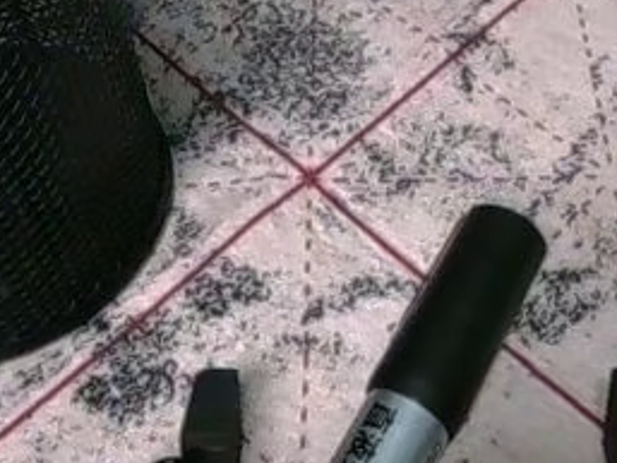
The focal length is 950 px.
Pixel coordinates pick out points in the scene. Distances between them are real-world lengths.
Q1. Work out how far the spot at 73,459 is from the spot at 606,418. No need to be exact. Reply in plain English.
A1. Taking depth into account, the spot at 73,459 and the spot at 606,418 are 0.10 m apart.

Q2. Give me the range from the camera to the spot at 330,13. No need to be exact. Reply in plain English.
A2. Seen from the camera, the spot at 330,13 lies at a depth of 0.25 m.

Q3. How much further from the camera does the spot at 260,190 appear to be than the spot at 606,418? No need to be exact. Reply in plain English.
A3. From the camera, the spot at 260,190 is more distant than the spot at 606,418 by 0.04 m.

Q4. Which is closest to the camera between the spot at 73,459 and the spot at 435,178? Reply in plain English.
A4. The nearer to the camera, of the spot at 73,459 and the spot at 435,178, is the spot at 73,459.

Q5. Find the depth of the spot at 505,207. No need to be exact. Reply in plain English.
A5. Looking through the camera, the spot at 505,207 is about 0.20 m away.

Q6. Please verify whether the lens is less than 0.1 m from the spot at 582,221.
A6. nope

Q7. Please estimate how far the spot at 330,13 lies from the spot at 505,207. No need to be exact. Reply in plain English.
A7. distance from the spot at 330,13 to the spot at 505,207 is roughly 0.08 m

